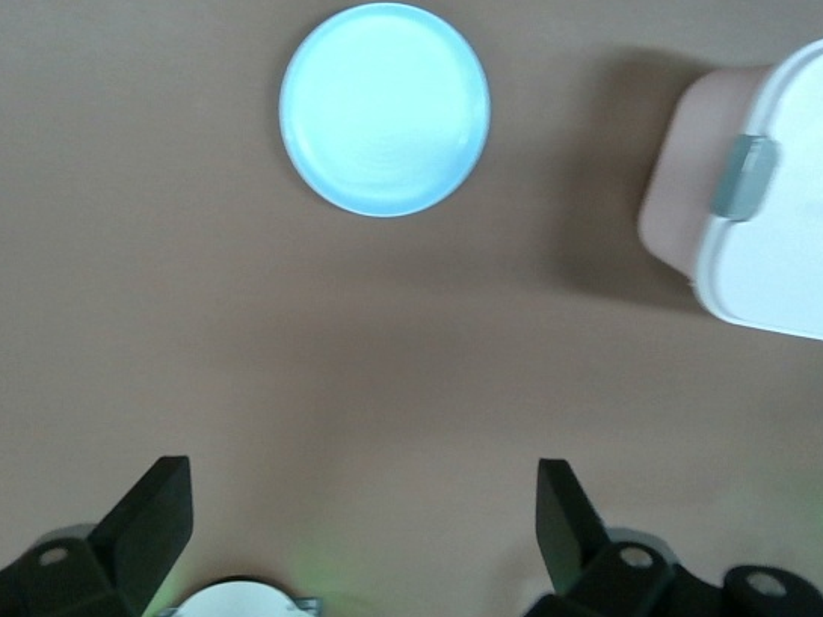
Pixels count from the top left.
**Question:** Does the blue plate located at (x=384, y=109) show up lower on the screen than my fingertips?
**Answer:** No.

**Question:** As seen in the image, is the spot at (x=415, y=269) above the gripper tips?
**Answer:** Yes.

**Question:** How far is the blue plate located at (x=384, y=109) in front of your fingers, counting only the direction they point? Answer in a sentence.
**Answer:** The forward distance from the fingertips along the approach axis to the blue plate located at (x=384, y=109) is 38.5 cm.

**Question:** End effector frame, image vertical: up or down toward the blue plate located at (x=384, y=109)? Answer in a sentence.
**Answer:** To point straight at the blue plate located at (x=384, y=109), the robot's hand shifts in its camera picture up.

